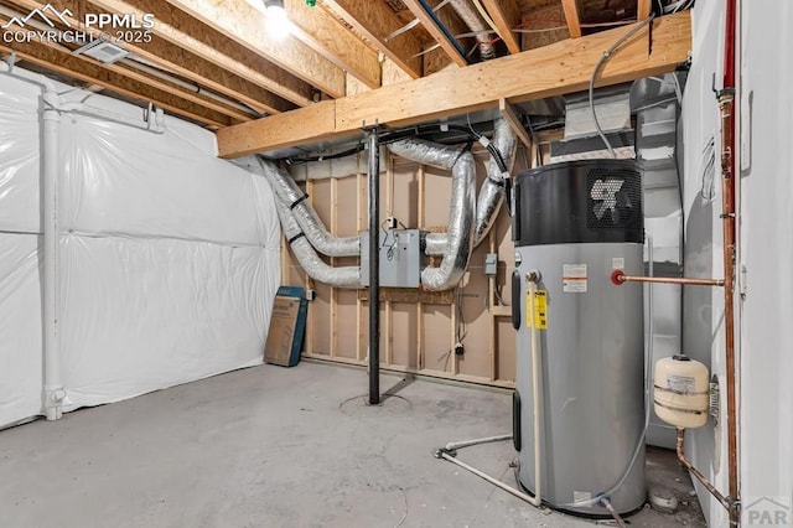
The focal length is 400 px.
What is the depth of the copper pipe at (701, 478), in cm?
140.5
